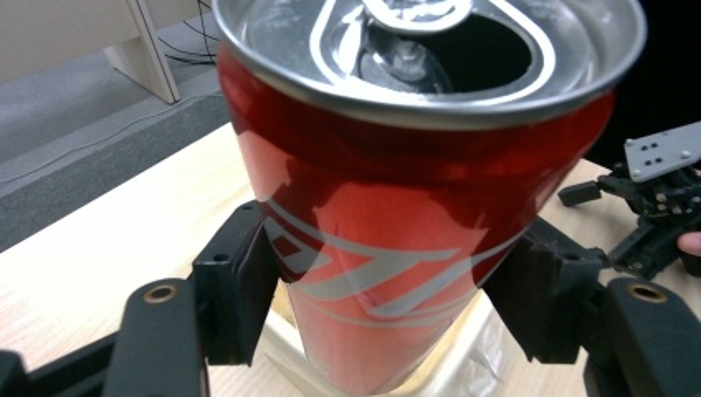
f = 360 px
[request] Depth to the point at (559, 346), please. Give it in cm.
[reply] 7.4
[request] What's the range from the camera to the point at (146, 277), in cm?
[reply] 35.7
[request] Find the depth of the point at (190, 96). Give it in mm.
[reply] 1713
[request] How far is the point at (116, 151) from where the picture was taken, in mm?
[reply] 1462
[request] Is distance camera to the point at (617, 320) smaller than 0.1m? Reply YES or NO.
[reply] YES
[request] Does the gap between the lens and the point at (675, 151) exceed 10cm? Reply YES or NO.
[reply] YES
